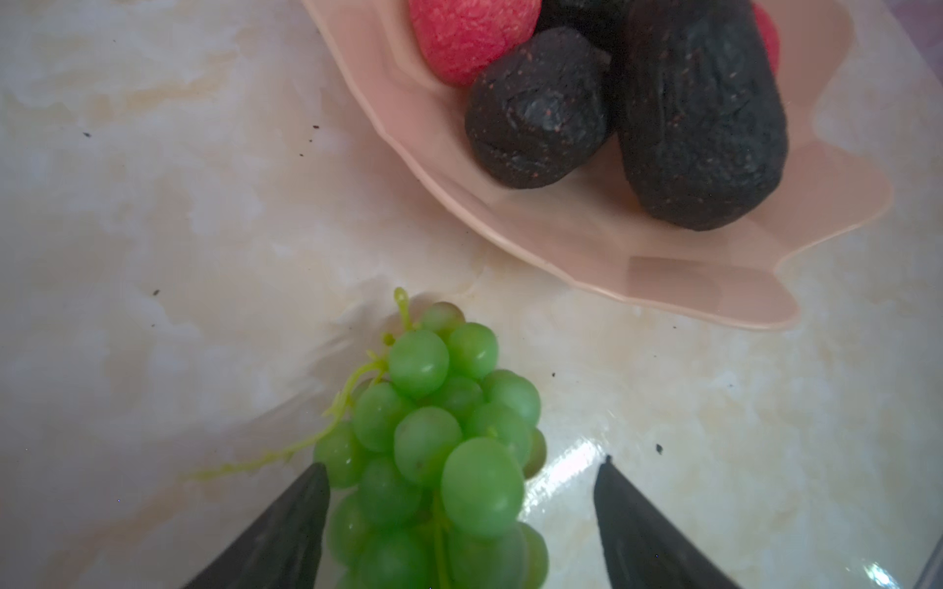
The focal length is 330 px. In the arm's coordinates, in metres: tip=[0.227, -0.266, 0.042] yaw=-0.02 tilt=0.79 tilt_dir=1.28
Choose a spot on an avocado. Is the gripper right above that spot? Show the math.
Avocado: pixel (702, 115)
Where the gripper would land: (458, 484)
Error right in the picture ≈ 0.075 m
Error up in the picture ≈ 0.106 m
Picture right, in the arm's axes = (cos(yaw), sin(yaw)) = (cos(-0.02), sin(-0.02)) = (1.000, -0.020)
Picture up, in the arm's axes = (-sin(yaw), cos(yaw)) = (0.020, 1.000)
Move = error right × picture right + error up × picture up = 0.075 × (1.000, -0.020) + 0.106 × (0.020, 1.000) = (0.077, 0.104) m
New position = tip + move = (0.227, -0.266) + (0.077, 0.104) = (0.304, -0.162) m
Length of the move = √(0.077² + 0.104²) = 0.129 m
Lined up (within 0.02 m)? 0.129 ≥ 0.02, so no
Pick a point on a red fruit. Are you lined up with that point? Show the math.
Red fruit: pixel (466, 31)
Where the gripper would land: (458, 484)
Error right in the picture ≈ 0.001 m
Error up in the picture ≈ 0.147 m
Picture right, in the arm's axes = (cos(yaw), sin(yaw)) = (cos(-0.02), sin(-0.02)) = (1.000, -0.020)
Picture up, in the arm's axes = (-sin(yaw), cos(yaw)) = (0.020, 1.000)
Move = error right × picture right + error up × picture up = 0.001 × (1.000, -0.020) + 0.147 × (0.020, 1.000) = (0.004, 0.147) m
New position = tip + move = (0.227, -0.266) + (0.004, 0.147) = (0.231, -0.119) m
Length of the move = √(0.004² + 0.147²) = 0.147 m
Lined up (within 0.02 m)? 0.147 ≥ 0.02, so no
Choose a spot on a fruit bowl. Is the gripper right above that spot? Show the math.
Fruit bowl: pixel (577, 227)
Where the gripper would land: (458, 484)
Error right in the picture ≈ 0.061 m
Error up in the picture ≈ 0.091 m
Picture right, in the arm's axes = (cos(yaw), sin(yaw)) = (cos(-0.02), sin(-0.02)) = (1.000, -0.020)
Picture up, in the arm's axes = (-sin(yaw), cos(yaw)) = (0.020, 1.000)
Move = error right × picture right + error up × picture up = 0.061 × (1.000, -0.020) + 0.091 × (0.020, 1.000) = (0.063, 0.090) m
New position = tip + move = (0.227, -0.266) + (0.063, 0.090) = (0.290, -0.176) m
Length of the move = √(0.063² + 0.090²) = 0.110 m
Lined up (within 0.02 m)? 0.110 ≥ 0.02, so no
